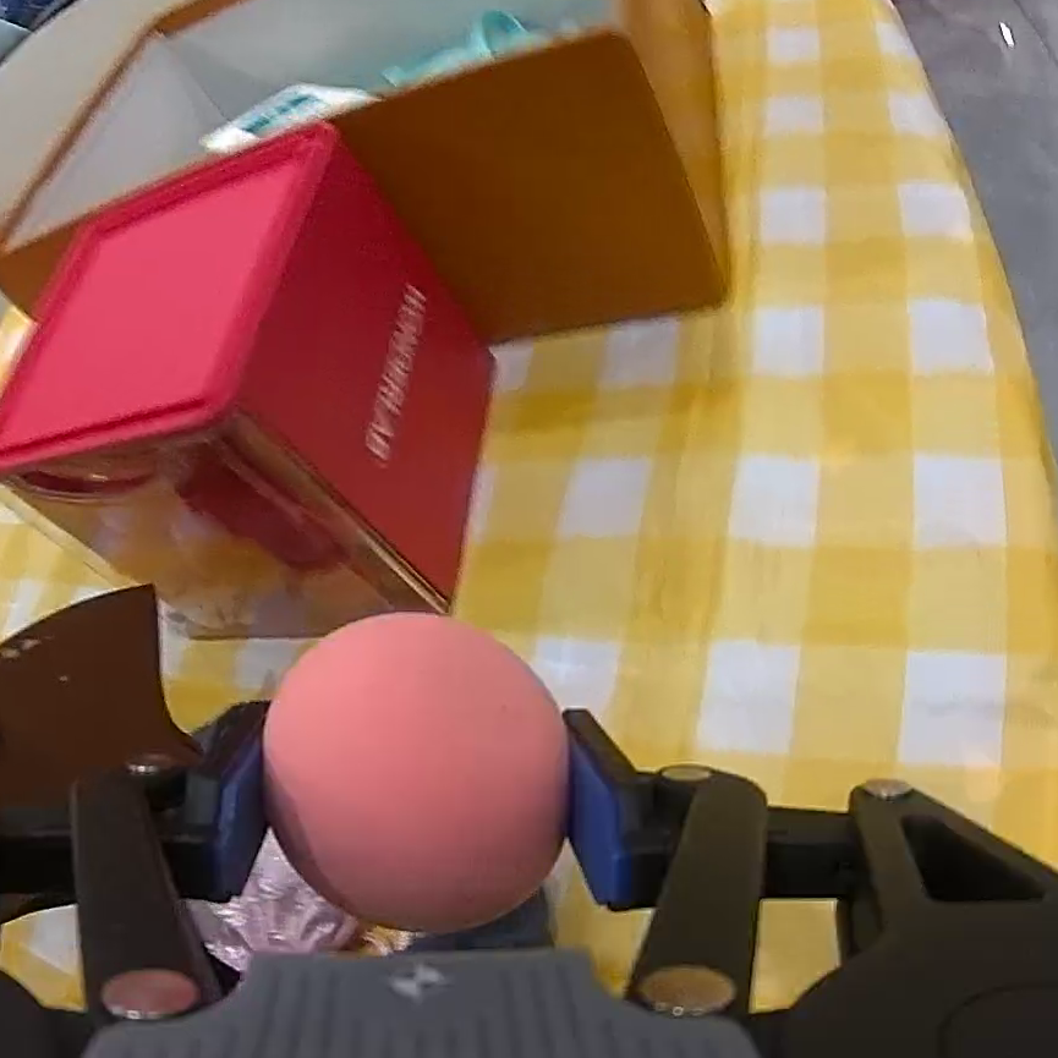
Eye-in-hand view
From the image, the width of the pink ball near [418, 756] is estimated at 44 millimeters.
